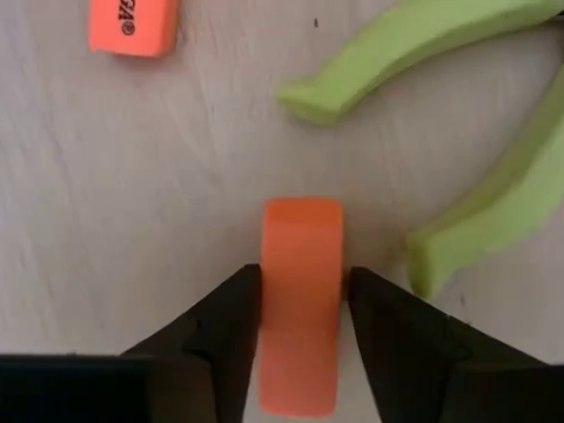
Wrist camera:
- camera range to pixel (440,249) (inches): 4
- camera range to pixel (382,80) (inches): 4
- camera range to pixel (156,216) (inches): 4
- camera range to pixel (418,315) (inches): 3
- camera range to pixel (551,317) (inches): 4
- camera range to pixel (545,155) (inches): 3
